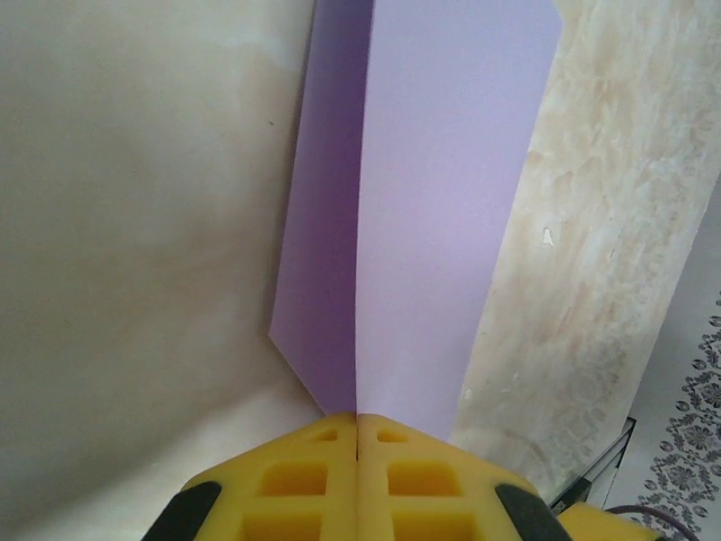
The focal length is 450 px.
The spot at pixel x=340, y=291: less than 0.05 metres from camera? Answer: No
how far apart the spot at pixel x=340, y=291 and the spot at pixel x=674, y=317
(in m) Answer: 0.66
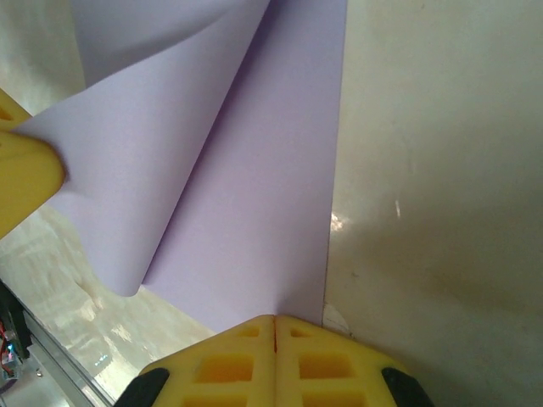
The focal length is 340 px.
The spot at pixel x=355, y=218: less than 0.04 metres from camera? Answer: No
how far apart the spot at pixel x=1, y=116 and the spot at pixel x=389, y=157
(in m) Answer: 0.09
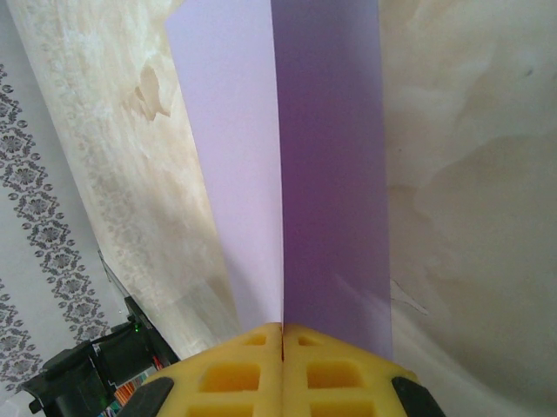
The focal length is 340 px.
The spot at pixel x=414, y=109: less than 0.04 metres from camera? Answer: No
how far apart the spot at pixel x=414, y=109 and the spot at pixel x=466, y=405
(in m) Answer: 0.08
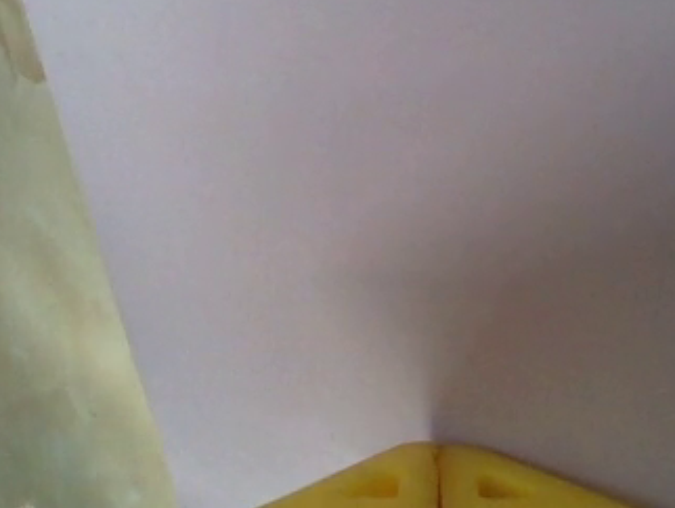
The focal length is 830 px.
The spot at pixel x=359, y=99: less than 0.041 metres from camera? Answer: No
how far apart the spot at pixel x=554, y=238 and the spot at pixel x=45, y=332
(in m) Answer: 0.13
